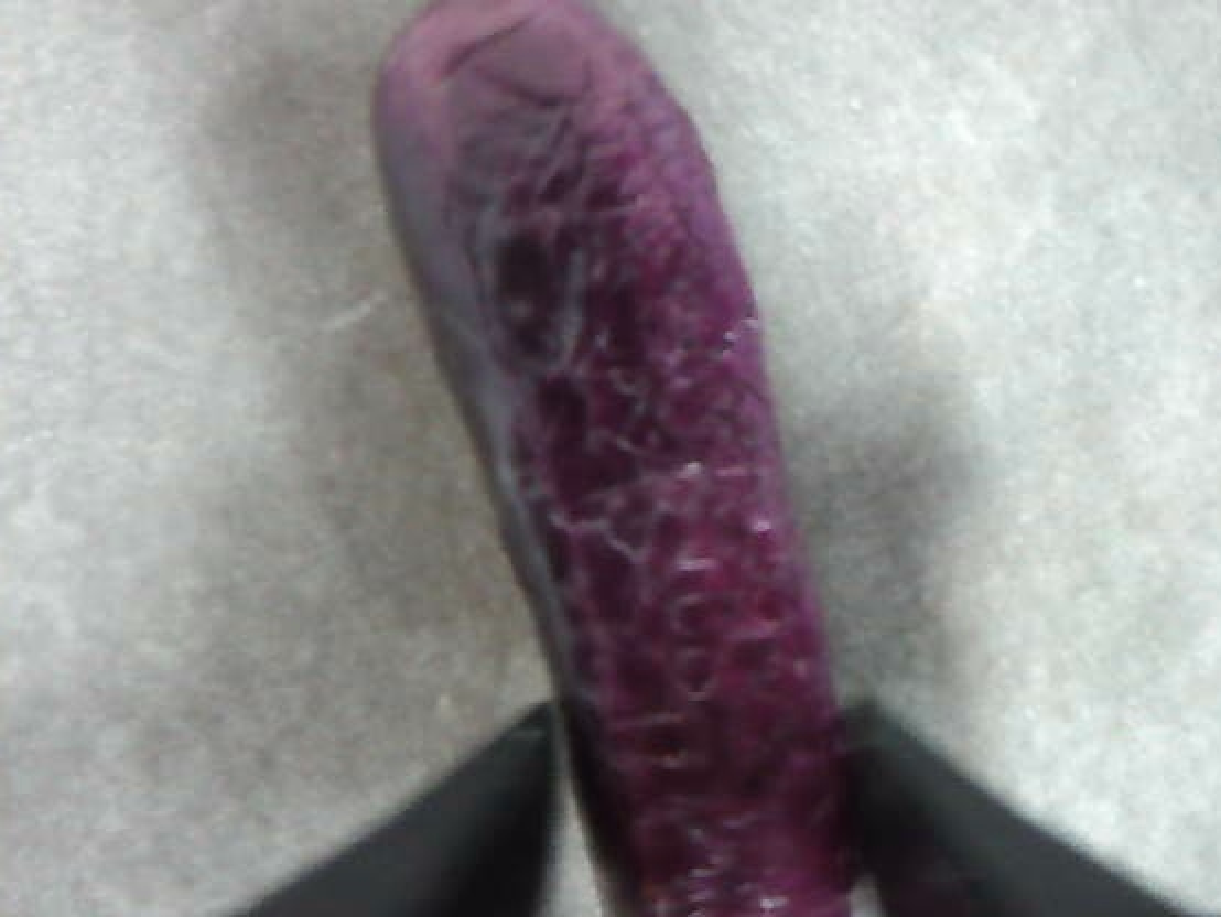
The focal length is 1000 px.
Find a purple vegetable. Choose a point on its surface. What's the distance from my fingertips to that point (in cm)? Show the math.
Where the fingertips would meet: at (703, 732), depth ≈ 13.3 cm
Purple vegetable: at (646, 598), depth ≈ 11.1 cm
Ahead = object depth - fingertip depth = 11.1 - 13.3 = -2.2 cm
Right of the fingertips ≈ -0.6 cm
Down from the fingertips ≈ -1.9 cm
Distance = √(ahead² + right² + down²) = √((-2.2)² + (-0.6)² + (-1.9)²) = 3.0 cm
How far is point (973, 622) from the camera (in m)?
0.16
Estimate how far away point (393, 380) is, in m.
0.15
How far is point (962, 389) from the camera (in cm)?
16.3
